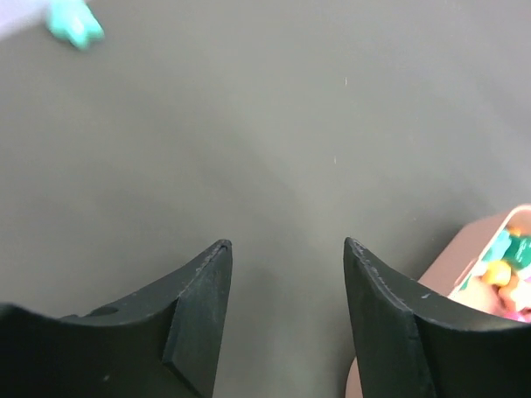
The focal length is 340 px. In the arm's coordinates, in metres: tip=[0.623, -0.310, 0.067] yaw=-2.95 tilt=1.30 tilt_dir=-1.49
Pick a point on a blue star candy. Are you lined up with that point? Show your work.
Blue star candy: at (71, 21)
Where the gripper would land, going straight down: (264, 263)
Gap right in the picture: about -0.109 m
Gap up in the picture: about 0.106 m
Picture right, in the arm's axes = (cos(yaw), sin(yaw)) = (cos(-2.95), sin(-2.95)) = (-0.982, -0.190)
Picture up, in the arm's axes = (-sin(yaw), cos(yaw)) = (0.190, -0.982)
Move = gap right * picture right + gap up * picture up = -0.109 * (-0.982, -0.190) + 0.106 * (0.190, -0.982) = (0.127, -0.083) m
New position = tip + move = (0.623, -0.310) + (0.127, -0.083) = (0.750, -0.393) m
Distance to move = sqrt(0.127^2 + (-0.083)^2) = 0.152 m
Lined up (within 0.02 m)? 0.152 >= 0.02, so no
